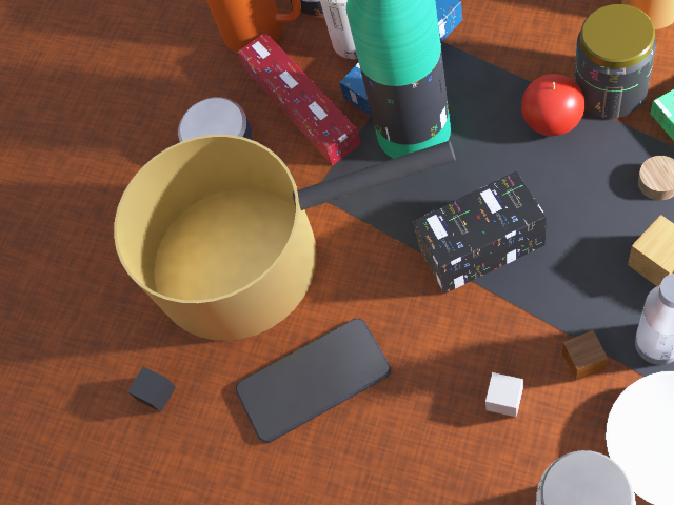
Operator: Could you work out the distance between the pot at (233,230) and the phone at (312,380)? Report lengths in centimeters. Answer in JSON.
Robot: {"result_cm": 21.3}
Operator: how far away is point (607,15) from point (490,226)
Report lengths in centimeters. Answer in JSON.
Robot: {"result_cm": 27.0}
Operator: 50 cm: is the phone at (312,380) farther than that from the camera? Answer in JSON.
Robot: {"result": true}
